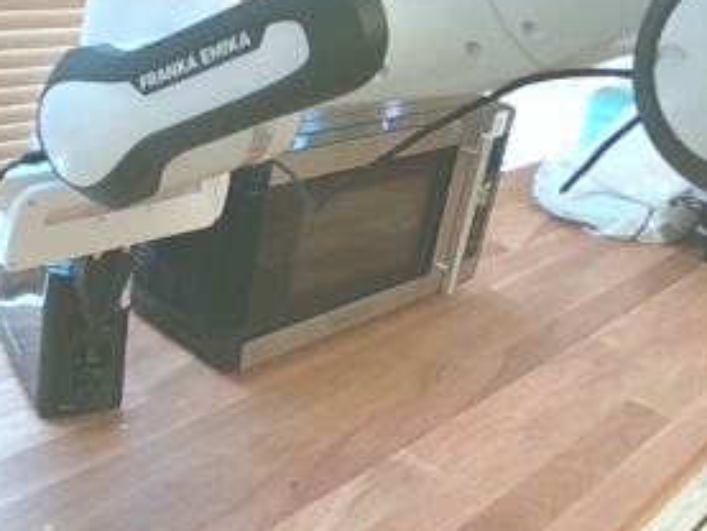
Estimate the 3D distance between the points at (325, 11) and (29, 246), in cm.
35.9
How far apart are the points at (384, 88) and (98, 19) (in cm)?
26.5
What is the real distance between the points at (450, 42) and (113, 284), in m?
0.45
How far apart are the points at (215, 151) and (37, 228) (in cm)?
18.6
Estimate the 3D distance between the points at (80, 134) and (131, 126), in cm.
3.6
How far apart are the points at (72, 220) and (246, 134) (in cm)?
18.8
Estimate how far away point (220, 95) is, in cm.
53.3
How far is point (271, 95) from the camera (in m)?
0.51
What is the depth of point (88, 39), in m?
0.70
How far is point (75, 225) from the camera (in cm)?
77.6
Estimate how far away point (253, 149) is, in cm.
66.2
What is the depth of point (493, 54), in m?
0.48
